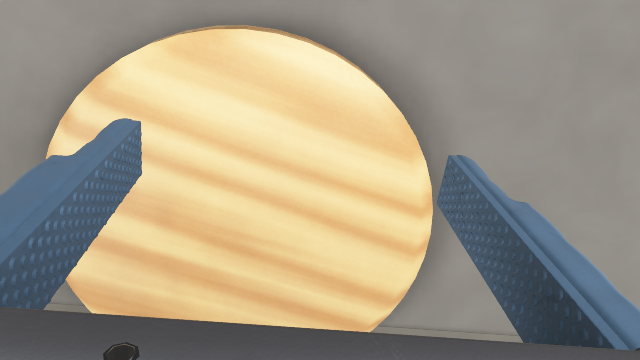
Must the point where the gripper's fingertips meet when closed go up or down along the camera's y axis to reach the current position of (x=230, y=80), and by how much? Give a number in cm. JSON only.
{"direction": "up", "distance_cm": 5.6}

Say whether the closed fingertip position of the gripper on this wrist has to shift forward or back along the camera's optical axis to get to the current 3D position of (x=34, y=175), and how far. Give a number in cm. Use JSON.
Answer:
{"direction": "back", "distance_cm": 7.0}

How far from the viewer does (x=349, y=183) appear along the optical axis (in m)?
0.338

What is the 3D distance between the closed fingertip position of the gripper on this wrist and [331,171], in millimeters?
127

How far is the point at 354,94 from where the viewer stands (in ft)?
1.026

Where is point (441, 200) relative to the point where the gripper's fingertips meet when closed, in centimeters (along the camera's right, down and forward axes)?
(6.3, 1.6, 0.5)

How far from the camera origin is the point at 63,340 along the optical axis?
0.069 meters

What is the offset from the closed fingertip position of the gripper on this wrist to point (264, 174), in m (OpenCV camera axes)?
(-0.028, 0.003, 0.123)

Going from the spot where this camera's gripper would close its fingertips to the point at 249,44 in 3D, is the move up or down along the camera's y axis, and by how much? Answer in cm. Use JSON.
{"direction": "up", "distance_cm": 7.6}

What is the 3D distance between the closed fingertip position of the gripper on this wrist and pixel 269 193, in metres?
0.133

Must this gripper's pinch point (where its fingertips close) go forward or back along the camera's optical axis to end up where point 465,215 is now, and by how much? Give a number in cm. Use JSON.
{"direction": "back", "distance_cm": 2.4}

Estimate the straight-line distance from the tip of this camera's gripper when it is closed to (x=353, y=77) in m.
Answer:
0.123

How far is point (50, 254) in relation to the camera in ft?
0.404

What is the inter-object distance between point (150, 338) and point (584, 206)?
0.395 meters

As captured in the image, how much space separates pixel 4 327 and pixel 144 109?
25.6 centimetres

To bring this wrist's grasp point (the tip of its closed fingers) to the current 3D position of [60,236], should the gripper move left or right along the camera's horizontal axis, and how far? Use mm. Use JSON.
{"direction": "left", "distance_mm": 58}

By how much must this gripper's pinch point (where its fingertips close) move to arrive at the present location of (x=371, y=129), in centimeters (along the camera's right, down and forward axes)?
(4.4, -2.7, 11.5)

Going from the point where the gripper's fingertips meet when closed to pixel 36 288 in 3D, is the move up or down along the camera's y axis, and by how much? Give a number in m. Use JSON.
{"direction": "down", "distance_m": 0.033}

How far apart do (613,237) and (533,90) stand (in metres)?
0.154

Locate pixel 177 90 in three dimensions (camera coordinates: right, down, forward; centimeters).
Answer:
(-9.0, -5.6, 30.5)
